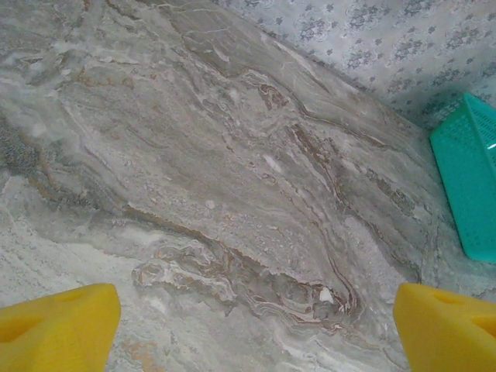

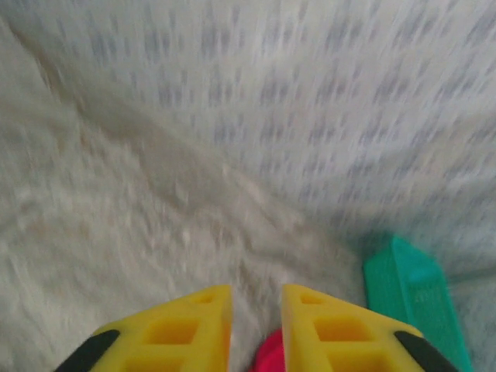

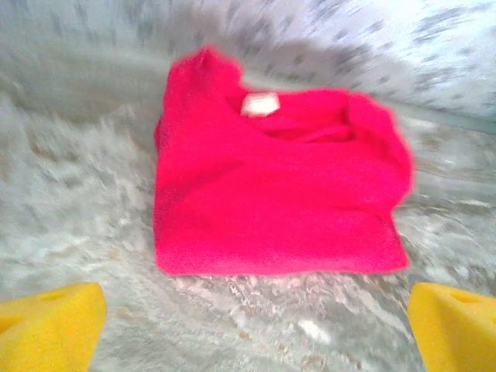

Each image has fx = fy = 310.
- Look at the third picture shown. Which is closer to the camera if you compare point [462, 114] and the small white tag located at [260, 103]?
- The small white tag located at [260, 103] is the nearer one.
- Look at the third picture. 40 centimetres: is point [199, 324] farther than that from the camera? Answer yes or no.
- No
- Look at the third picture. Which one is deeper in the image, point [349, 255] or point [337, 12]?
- Probably point [337, 12].
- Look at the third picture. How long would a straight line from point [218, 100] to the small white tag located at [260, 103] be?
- ~4.1 centimetres
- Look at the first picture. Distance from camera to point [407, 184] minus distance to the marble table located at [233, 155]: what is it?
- My estimate is 18.0 centimetres.
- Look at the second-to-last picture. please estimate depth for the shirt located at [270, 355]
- Roughly 44.3 centimetres from the viewpoint.
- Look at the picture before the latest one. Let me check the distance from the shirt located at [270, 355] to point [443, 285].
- 58.5 centimetres
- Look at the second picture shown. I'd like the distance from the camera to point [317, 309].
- I'd estimate 7.2 centimetres.
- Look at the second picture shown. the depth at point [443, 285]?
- Approximately 78.5 centimetres.
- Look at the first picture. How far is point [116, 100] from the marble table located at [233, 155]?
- Around 14.6 centimetres.
